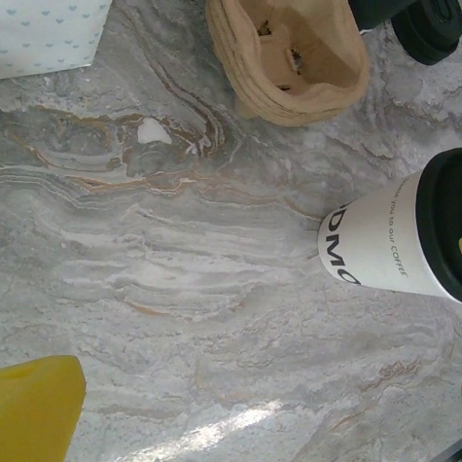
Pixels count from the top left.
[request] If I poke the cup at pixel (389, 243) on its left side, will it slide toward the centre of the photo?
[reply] no
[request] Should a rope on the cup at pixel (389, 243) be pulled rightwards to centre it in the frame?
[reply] no
